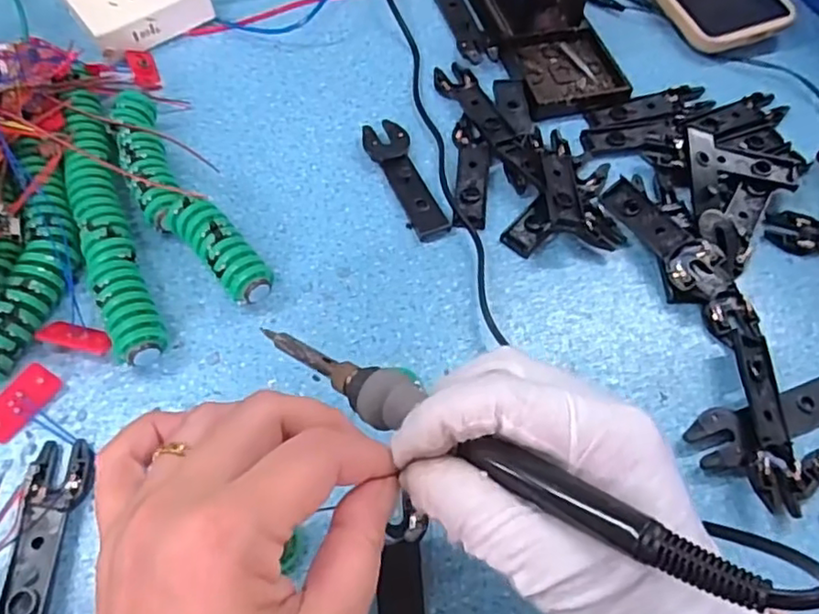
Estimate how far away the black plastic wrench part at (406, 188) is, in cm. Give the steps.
Edge pixels: (381, 121), (439, 237)
True span ≈ 8.1 cm
Span in the image = √((439 - 381)² + (237 - 121)²) = 130 px
Focal length ≈ 630 px
Distance from the camera = focal length · true span / span in the image = 630 · 8.1 / 130 = 39.3 cm
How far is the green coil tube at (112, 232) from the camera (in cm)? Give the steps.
Edge pixels: (70, 92), (145, 363)
True span ≈ 15.9 cm
Span in the image = √((145 - 70)² + (363 - 92)²) = 281 px
Distance from the camera = focal length · true span / span in the image = 630 · 15.9 / 281 = 35.6 cm
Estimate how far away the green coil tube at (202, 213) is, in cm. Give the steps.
Edge pixels: (113, 100), (254, 303)
True span ≈ 14.4 cm
Span in the image = √((254 - 113)² + (303 - 100)²) = 247 px
Distance from the camera = focal length · true span / span in the image = 630 · 14.4 / 247 = 36.7 cm
